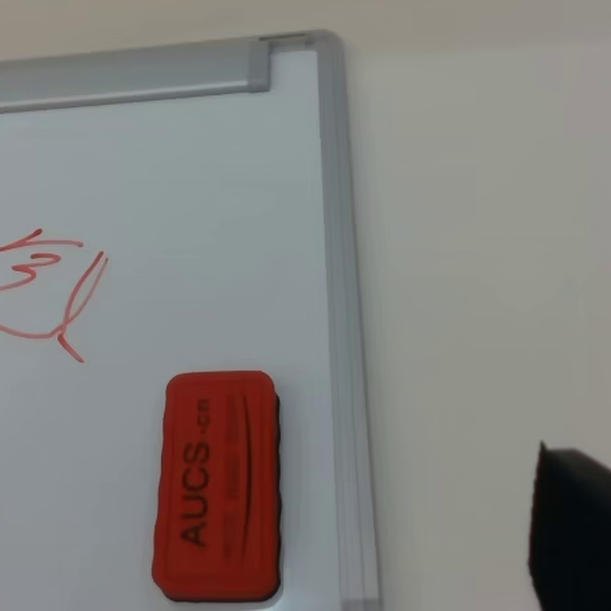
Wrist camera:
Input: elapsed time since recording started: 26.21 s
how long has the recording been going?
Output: 26.21 s
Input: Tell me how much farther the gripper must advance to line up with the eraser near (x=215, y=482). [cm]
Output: 22.7 centimeters.
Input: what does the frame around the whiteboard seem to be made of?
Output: looks like metal, maybe aluminum
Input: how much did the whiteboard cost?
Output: can't tell from the photo
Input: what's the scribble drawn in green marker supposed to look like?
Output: the scribble is red, not green
